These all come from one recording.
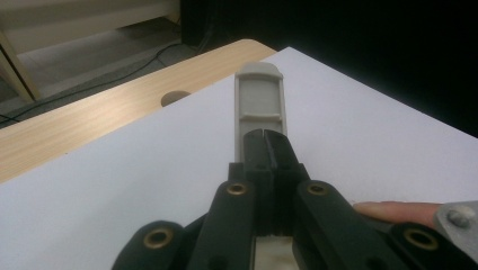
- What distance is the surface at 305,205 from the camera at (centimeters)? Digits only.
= 6.7
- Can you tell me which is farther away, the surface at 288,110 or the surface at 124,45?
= surface at 124,45
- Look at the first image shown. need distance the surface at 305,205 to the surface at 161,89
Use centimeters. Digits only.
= 34.4
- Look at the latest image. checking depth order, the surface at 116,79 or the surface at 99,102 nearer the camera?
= surface at 99,102
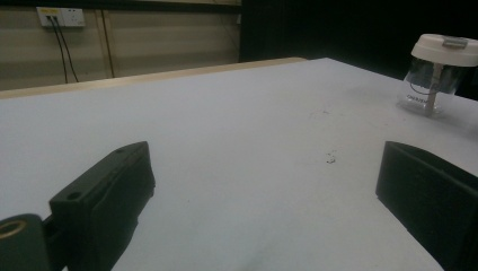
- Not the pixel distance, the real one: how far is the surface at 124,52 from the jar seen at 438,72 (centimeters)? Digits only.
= 145.6
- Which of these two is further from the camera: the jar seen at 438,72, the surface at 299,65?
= surface at 299,65
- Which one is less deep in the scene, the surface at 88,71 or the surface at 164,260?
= surface at 164,260
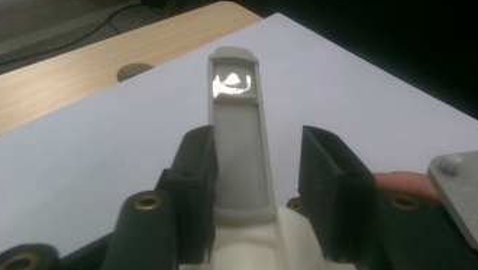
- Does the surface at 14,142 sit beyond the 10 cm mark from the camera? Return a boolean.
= True
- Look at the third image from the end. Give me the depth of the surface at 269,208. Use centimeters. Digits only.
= 8.0
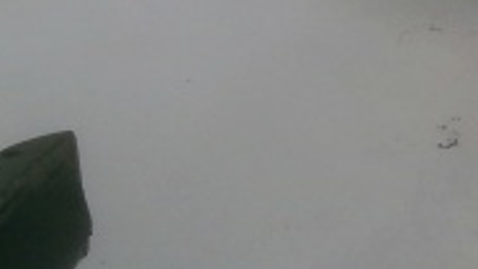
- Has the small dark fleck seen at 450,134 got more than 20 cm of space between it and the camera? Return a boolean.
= True
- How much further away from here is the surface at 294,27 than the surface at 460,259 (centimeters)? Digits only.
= 15.2
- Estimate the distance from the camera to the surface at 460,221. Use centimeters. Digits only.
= 20.9
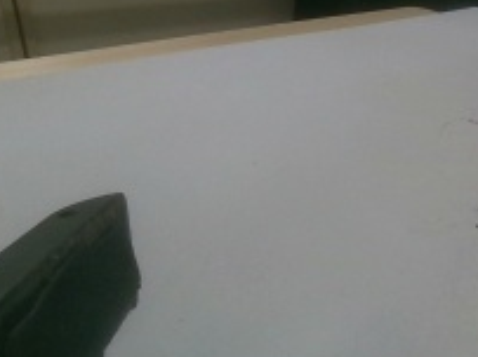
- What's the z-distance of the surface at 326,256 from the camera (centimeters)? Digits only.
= 22.9
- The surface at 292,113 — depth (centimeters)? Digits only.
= 35.7
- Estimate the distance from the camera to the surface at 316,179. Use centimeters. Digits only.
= 28.4
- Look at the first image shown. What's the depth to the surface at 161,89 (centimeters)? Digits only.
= 37.1
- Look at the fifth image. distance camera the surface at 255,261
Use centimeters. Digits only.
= 22.8
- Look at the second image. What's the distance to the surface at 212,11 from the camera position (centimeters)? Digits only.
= 158.0
